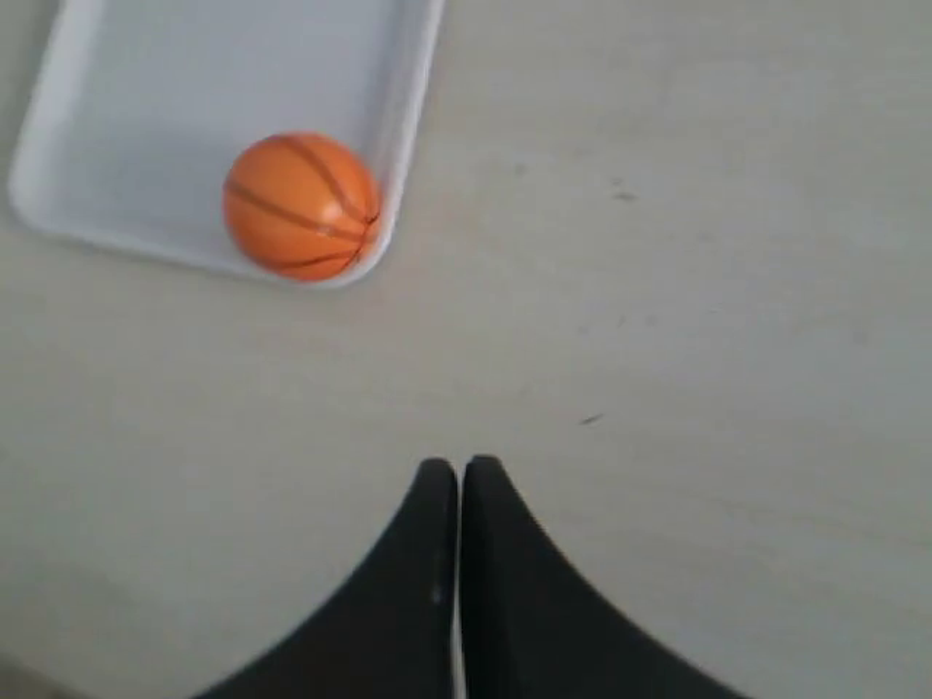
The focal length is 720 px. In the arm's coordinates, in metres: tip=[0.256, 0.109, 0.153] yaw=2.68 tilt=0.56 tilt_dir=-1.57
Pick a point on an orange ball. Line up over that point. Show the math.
Orange ball: pixel (302, 197)
Where the gripper would land: (568, 462)
Error right in the image: about -0.091 m
Error up in the image: about 0.095 m
Image right, in the arm's axes = (cos(yaw), sin(yaw)) = (cos(2.68), sin(2.68)) = (-0.895, 0.445)
Image up, in the arm's axes = (-sin(yaw), cos(yaw)) = (-0.445, -0.895)
Move = error right * image right + error up * image up = -0.091 * (-0.895, 0.445) + 0.095 * (-0.445, -0.895) = (0.039, -0.126) m
Target = tip + move = (0.256, 0.109) + (0.039, -0.126) = (0.295, -0.017) m
Distance to move = sqrt(0.039^2 + (-0.126)^2) = 0.132 m
Lined up before moving (within 0.02 m)? 0.132 >= 0.02, so no
